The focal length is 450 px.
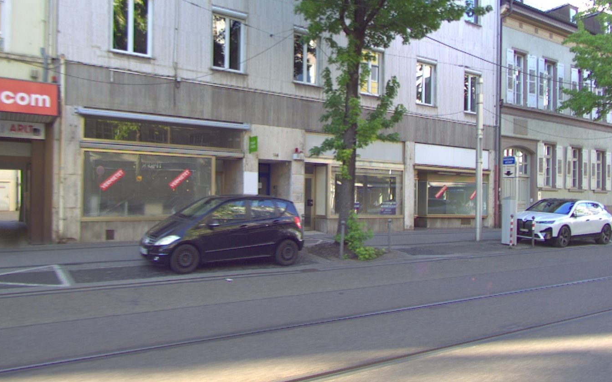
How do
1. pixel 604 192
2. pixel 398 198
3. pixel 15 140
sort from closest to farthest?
pixel 15 140 < pixel 398 198 < pixel 604 192

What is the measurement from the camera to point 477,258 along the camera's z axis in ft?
36.8

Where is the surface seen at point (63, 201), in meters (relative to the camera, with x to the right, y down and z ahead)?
(-6.89, 0.28, 12.23)

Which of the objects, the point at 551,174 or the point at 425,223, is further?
the point at 551,174

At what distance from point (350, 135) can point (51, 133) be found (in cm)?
836

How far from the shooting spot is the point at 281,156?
17060mm

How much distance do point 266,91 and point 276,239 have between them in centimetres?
707

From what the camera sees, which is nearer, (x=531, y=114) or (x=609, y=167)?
(x=531, y=114)

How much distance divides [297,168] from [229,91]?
12.2 feet

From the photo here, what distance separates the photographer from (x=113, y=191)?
44.3ft

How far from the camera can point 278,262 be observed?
9.92 m

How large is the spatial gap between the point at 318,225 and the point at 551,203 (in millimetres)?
9894

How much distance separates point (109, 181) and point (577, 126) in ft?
89.9

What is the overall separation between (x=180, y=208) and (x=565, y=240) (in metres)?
14.3

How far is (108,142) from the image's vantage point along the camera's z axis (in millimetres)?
12983

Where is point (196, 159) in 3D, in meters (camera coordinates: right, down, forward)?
(-4.02, -1.12, 16.13)

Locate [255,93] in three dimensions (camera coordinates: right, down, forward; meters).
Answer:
(-1.81, -3.29, 15.80)

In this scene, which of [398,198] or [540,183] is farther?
[540,183]

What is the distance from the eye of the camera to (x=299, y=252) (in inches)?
436

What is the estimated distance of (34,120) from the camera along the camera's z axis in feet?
38.4

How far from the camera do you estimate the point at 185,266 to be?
8977 millimetres

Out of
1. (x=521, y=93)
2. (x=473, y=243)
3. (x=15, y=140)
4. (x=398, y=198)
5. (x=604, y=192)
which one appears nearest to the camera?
(x=15, y=140)

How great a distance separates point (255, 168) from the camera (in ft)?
58.0
